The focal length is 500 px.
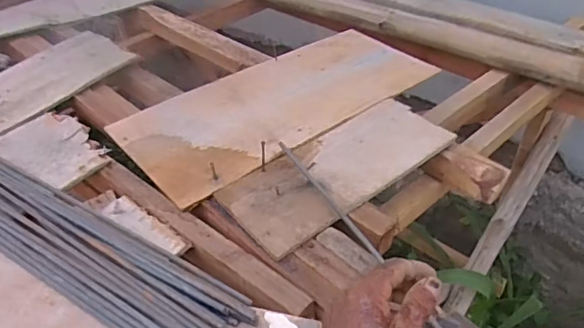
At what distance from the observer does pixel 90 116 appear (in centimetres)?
87.7

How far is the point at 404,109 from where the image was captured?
85.2 centimetres

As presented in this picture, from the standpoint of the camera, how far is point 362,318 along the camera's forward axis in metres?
0.378

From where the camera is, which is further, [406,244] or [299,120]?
[406,244]

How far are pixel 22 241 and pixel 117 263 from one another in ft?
0.482

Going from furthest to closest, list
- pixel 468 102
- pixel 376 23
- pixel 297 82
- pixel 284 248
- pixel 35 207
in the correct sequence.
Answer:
pixel 376 23, pixel 468 102, pixel 297 82, pixel 35 207, pixel 284 248

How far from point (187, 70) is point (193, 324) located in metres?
2.101

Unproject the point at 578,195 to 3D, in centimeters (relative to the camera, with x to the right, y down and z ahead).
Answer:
(87.4, 9.5, 152.2)

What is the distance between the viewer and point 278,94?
89.1 centimetres

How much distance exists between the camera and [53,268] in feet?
1.985

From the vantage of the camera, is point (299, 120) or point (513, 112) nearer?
point (299, 120)

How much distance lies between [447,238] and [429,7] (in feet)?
3.003

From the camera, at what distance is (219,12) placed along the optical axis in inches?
57.27

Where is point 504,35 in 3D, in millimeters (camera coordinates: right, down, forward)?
(459, -277, 1080)

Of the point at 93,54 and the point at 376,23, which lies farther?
the point at 376,23

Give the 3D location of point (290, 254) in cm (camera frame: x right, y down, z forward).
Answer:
(-0.2, 11.3, 62.5)

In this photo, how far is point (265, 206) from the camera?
68.4 cm

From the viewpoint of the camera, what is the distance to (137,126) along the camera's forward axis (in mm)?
845

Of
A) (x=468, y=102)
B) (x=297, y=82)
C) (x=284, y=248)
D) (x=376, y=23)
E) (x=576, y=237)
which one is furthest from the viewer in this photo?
(x=576, y=237)

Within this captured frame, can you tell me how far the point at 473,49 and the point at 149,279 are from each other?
85.3 centimetres

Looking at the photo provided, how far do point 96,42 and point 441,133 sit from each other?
765 mm

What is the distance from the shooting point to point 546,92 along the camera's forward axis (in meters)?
1.003

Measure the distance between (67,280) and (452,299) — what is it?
967mm
